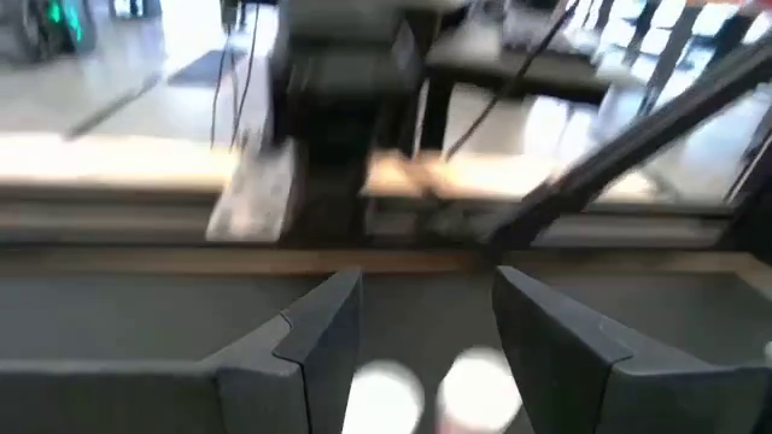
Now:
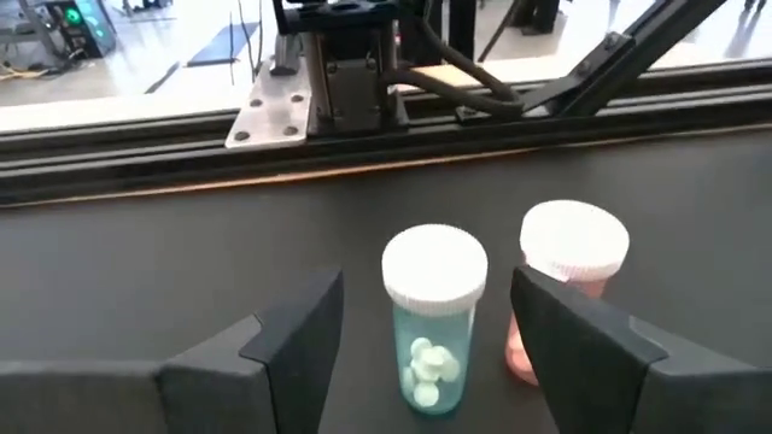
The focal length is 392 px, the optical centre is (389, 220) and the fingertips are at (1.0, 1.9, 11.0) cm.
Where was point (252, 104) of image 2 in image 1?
[234, 190]
